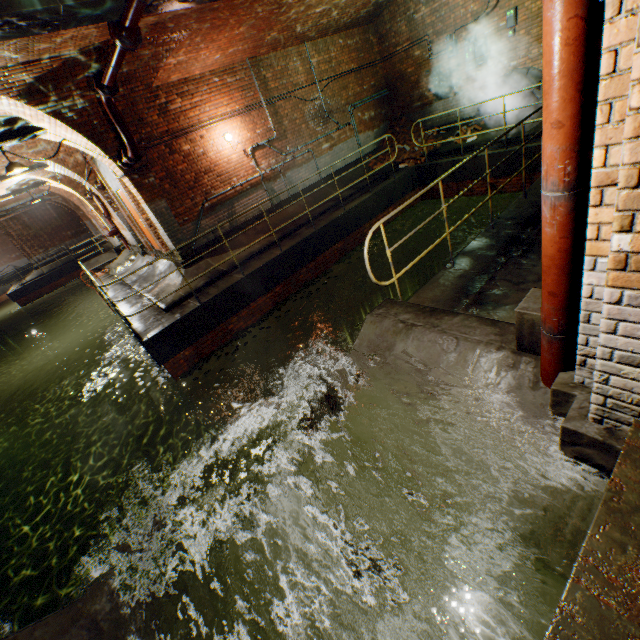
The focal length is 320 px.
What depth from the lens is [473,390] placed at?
9.47ft

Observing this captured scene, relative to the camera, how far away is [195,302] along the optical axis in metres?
7.63

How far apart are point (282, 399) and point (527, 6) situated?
1264cm

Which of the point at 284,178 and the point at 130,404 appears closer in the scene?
the point at 284,178

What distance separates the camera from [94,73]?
5.99 m

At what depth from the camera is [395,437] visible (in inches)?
116

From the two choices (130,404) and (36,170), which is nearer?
(36,170)

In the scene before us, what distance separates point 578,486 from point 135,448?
14.0 m

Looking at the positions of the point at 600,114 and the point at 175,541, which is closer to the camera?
the point at 600,114

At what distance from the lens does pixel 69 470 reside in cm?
1269

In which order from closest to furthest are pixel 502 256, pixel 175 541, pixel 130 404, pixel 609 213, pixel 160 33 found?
pixel 609 213 → pixel 175 541 → pixel 502 256 → pixel 160 33 → pixel 130 404

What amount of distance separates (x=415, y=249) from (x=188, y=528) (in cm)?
1128

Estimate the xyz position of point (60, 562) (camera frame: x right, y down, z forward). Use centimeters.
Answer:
(-755, 705, 930)

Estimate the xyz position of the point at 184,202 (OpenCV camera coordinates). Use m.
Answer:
(-3.73, -3.24, 8.82)

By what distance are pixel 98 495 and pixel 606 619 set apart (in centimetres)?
1423

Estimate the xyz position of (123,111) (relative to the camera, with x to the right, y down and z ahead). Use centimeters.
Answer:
(-426, -453, 695)

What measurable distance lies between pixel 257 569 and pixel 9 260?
43.0m

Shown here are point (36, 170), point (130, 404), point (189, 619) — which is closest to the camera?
point (189, 619)

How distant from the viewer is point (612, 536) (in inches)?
57.4

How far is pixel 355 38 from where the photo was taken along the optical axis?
11.1 metres

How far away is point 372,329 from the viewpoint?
3.96m

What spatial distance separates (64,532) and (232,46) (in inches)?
600

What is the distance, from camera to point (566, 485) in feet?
7.09
